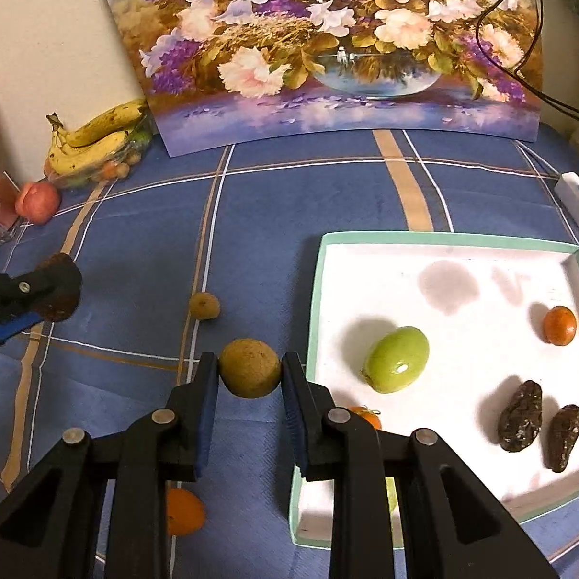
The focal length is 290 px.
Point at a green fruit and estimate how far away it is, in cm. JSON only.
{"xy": [396, 358], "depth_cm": 15.9}
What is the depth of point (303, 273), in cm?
24.6
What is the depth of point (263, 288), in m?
0.25
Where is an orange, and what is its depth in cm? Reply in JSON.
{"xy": [182, 512], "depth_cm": 15.2}
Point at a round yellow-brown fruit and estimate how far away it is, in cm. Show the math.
Location: (248, 367)
Edge pixels: (249, 338), (249, 399)
Size in the image = 399 - 338 = 61 px
Physical size ≈ 2.4 cm
Depth = focal length * physical size / size in the image = 290 * 2.4 / 61 = 11.4 cm
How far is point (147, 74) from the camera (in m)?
0.30
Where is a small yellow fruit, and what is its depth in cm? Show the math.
Location: (204, 304)
Edge pixels: (188, 306), (220, 306)
Size in the image = 220 - 188 = 32 px
Physical size ≈ 2.6 cm
Depth = focal length * physical size / size in the image = 290 * 2.6 / 32 = 23.6 cm
